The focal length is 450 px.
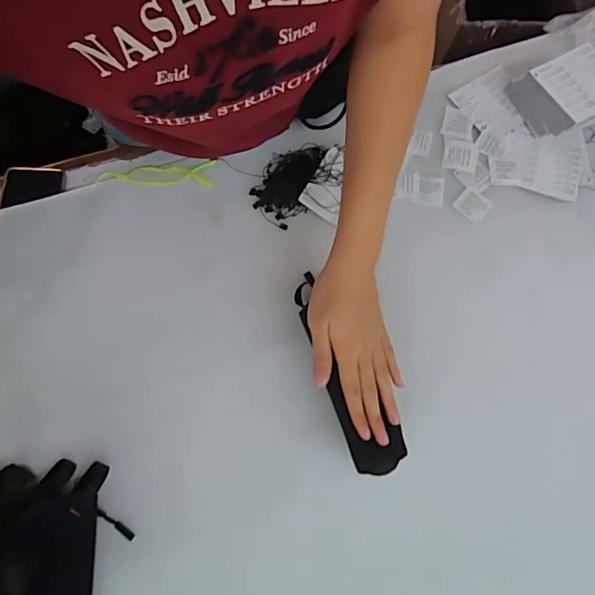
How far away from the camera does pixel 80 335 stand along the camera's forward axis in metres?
0.533

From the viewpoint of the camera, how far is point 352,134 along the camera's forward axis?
0.420m

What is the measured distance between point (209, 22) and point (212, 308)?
41.2 cm

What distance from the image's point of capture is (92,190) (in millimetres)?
548

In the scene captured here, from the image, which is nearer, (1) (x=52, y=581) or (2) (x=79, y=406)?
(1) (x=52, y=581)

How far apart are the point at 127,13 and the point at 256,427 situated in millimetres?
513

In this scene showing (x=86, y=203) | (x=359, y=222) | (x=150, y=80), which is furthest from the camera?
(x=86, y=203)

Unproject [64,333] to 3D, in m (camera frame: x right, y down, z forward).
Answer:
(-0.276, 0.041, 0.522)

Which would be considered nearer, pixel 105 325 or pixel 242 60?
pixel 242 60

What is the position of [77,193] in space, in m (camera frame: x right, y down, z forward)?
(-0.277, -0.130, 0.540)

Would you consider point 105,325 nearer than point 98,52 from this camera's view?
No

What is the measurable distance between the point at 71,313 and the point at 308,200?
1.046ft

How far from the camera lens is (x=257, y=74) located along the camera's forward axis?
29.7cm

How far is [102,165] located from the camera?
572 millimetres

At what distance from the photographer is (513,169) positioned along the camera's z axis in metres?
0.591

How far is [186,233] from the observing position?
1.951 ft

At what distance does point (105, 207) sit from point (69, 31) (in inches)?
13.86

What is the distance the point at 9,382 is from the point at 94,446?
119mm

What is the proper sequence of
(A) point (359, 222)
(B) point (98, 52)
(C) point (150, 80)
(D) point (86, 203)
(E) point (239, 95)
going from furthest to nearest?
(D) point (86, 203)
(A) point (359, 222)
(E) point (239, 95)
(C) point (150, 80)
(B) point (98, 52)

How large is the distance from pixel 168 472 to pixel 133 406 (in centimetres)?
9.1

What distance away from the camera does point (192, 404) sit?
600mm

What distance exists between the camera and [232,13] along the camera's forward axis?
252 millimetres

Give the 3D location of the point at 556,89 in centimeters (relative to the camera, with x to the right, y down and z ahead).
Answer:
(32.3, -26.2, 56.7)
